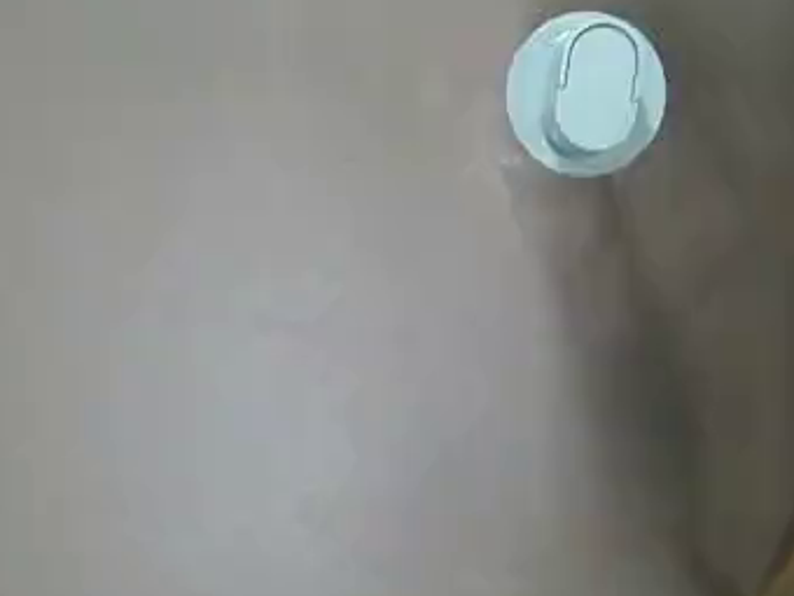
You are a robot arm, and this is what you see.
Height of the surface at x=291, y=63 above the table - 0.000 meters.
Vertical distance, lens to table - 0.572 meters.
